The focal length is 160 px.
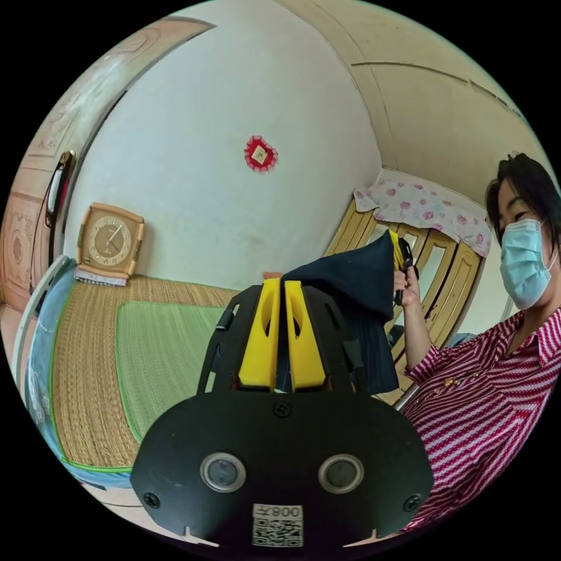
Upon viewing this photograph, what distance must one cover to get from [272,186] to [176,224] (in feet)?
2.62

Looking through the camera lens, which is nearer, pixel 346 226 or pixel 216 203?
pixel 216 203

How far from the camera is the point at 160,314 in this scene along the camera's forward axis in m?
0.72

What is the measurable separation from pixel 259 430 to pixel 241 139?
1.34m

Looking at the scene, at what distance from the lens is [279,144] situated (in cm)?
101.4

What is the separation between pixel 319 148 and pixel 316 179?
0.33 meters

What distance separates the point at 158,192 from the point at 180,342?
84.9 cm

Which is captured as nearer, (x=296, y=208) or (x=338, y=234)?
(x=296, y=208)

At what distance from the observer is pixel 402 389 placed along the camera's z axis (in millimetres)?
1465

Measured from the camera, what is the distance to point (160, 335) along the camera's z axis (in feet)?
2.02

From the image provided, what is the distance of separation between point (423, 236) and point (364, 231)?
2.614ft

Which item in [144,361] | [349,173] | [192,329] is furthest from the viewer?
[349,173]

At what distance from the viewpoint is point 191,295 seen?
3.390 ft

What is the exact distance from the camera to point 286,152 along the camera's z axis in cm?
110.0

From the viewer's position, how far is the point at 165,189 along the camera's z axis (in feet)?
2.37

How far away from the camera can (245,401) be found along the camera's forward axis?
49 millimetres

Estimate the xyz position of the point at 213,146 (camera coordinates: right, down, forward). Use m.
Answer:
(-0.444, -0.876, 0.753)

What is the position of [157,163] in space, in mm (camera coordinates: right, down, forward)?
(-716, -689, 601)

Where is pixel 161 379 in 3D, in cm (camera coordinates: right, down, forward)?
(-45.1, 34.2, 44.4)

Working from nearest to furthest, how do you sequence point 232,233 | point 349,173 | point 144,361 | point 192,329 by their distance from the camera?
point 144,361 < point 192,329 < point 232,233 < point 349,173

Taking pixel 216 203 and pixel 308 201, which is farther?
pixel 308 201

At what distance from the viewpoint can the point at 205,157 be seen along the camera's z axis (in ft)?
2.53

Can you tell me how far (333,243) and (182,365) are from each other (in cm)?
226.5
